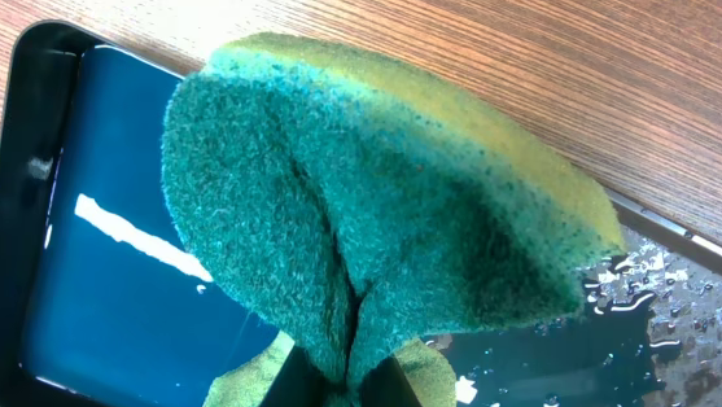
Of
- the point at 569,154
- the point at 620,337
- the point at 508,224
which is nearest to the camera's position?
the point at 508,224

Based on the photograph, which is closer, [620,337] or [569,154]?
[569,154]

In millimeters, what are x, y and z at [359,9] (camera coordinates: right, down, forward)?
(-1, -103, 222)

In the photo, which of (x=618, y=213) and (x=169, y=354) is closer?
(x=618, y=213)

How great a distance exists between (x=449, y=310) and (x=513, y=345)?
23.9cm

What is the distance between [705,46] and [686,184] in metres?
0.075

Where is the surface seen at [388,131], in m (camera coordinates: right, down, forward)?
(0.004, -0.011, 0.064)

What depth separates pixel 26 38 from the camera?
189 mm

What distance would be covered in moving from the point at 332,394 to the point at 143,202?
22.9cm

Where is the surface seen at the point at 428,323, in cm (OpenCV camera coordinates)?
(1.1, 2.0, 7.2)

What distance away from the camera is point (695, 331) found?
10.68 inches

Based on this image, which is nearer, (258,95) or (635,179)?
(258,95)

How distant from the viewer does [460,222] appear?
65 millimetres

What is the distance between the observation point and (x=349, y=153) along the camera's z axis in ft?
0.220

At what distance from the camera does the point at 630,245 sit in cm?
25.5

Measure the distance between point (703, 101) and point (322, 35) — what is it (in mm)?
208

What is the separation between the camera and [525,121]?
23.7cm

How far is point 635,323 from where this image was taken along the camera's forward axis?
10.68 inches

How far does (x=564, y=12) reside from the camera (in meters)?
0.220

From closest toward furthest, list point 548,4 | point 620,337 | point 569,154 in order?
1. point 548,4
2. point 569,154
3. point 620,337

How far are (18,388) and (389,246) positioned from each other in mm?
354

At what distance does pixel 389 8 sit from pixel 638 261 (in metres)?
0.208

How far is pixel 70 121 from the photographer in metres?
0.240
